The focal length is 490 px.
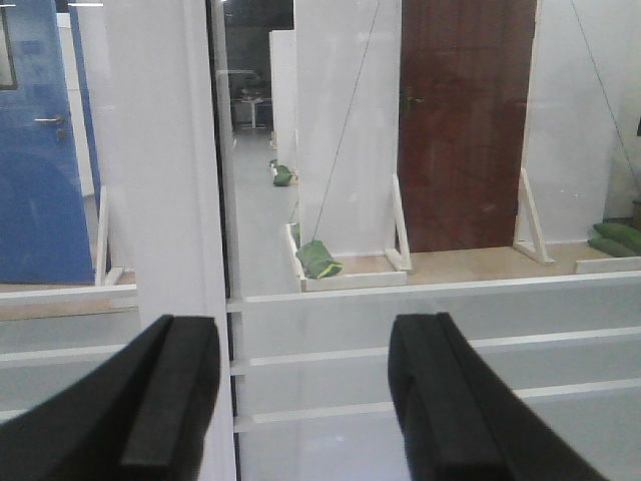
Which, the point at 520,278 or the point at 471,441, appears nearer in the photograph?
the point at 471,441

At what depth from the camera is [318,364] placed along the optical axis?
498 millimetres

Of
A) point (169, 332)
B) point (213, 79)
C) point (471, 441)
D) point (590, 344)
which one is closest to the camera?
point (471, 441)

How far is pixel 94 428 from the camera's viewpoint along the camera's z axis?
0.072 meters

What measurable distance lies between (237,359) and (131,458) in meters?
0.407

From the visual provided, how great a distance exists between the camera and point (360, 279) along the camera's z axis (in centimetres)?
48.4

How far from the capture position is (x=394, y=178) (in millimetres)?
457

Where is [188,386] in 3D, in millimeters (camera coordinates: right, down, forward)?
(-22, 30, 89)

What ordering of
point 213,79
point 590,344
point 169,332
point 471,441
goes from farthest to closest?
point 590,344 → point 213,79 → point 169,332 → point 471,441

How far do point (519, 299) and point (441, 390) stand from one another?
444 mm

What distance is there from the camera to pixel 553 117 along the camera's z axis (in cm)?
45.7

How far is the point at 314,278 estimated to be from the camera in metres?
0.491

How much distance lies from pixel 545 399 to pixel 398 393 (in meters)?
0.498

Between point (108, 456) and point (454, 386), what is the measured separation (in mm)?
58

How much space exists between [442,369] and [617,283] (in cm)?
49.3

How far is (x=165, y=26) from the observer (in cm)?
37.9

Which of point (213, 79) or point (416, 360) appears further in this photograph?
point (213, 79)

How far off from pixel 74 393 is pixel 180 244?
35.5 cm

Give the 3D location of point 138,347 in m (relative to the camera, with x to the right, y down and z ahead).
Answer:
(-0.034, 0.026, 0.098)

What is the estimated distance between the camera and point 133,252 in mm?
444

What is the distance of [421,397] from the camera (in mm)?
87

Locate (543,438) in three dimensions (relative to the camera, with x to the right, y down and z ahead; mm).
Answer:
(35, 34, 76)

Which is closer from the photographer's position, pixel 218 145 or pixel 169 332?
pixel 169 332
